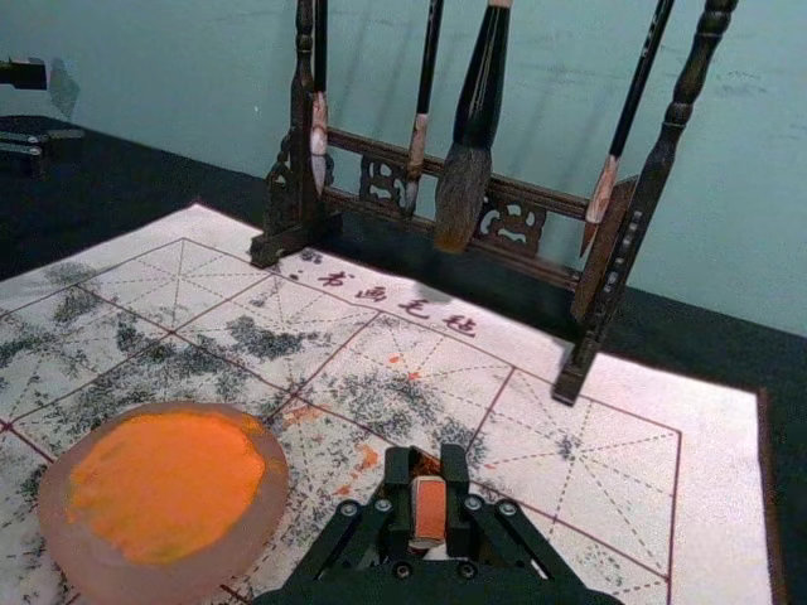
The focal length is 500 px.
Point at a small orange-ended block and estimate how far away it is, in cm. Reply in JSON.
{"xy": [428, 508], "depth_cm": 14.8}
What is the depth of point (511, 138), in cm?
42.4
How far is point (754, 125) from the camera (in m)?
0.346
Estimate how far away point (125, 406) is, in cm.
26.4
